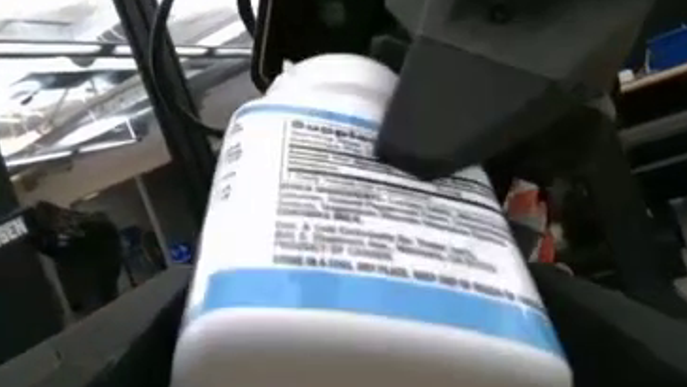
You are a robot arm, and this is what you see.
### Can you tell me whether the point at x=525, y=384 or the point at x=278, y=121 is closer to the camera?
point at x=525, y=384

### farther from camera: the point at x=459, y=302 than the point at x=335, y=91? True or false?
False

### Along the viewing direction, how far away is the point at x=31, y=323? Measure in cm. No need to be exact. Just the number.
214

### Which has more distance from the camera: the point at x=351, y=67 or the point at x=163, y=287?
point at x=351, y=67

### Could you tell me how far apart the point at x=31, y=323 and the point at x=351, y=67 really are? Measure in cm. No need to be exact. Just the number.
237

